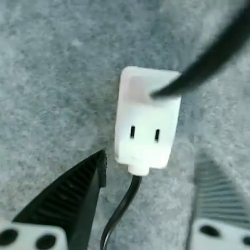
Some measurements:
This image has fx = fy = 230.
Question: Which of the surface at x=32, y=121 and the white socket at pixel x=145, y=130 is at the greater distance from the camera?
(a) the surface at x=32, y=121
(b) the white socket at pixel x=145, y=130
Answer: a

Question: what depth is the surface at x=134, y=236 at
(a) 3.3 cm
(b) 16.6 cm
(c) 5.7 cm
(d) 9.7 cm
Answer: b

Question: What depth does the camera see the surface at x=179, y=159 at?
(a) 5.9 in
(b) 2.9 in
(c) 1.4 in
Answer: a

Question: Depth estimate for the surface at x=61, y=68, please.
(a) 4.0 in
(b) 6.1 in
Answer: b

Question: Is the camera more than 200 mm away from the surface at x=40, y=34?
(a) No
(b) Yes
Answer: a

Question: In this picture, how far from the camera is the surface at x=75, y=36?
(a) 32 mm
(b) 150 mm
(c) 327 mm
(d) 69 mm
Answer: b

